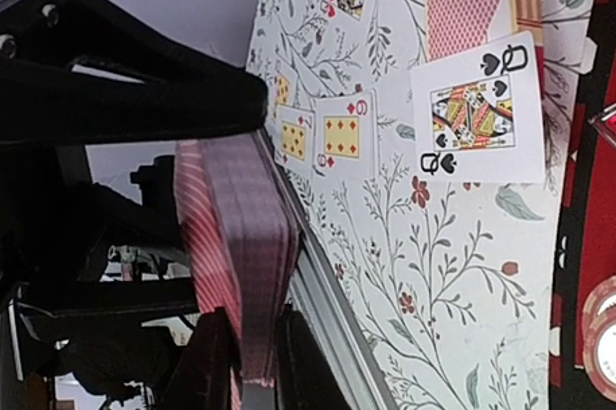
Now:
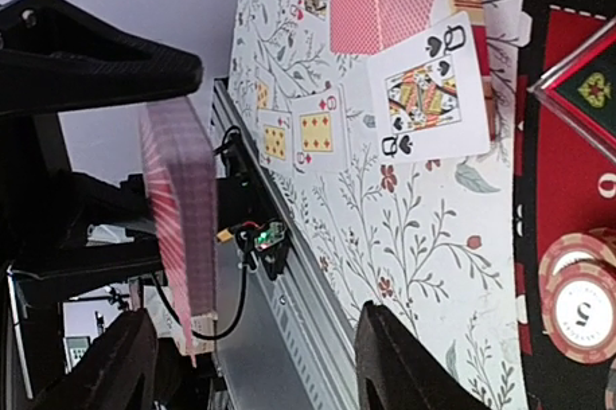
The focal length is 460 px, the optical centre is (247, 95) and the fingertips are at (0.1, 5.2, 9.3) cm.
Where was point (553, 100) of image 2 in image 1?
[614, 134]
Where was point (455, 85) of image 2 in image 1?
[511, 108]
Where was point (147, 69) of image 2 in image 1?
[202, 97]
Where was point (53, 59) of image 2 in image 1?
[79, 75]
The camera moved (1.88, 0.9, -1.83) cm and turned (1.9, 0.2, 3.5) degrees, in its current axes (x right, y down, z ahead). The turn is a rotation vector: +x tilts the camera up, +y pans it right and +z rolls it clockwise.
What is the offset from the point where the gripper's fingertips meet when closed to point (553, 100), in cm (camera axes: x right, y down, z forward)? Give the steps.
In image 1: (614, 134)
Lens distortion: too large to triangulate
Depth ≈ 15.5 cm
Right of the camera ≈ 12.2 cm
Down from the camera ≈ 0.2 cm
Offset = (right, down, depth) − fingertips = (12.2, 0.2, 15.5) − (0.1, 5.2, 9.3) = (12.1, -5.0, 6.2) cm
If I closed now, would that point be between the fingertips? no
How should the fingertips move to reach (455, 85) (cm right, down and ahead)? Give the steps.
In image 1: (511, 108)
Lens distortion: too large to triangulate
Depth ≈ 19.3 cm
Right of the camera ≈ 9.4 cm
Down from the camera ≈ -0.5 cm
Offset = (right, down, depth) − fingertips = (9.4, -0.5, 19.3) − (0.1, 5.2, 9.3) = (9.3, -5.7, 10.0) cm
If I closed now, would that point be between the fingertips? no
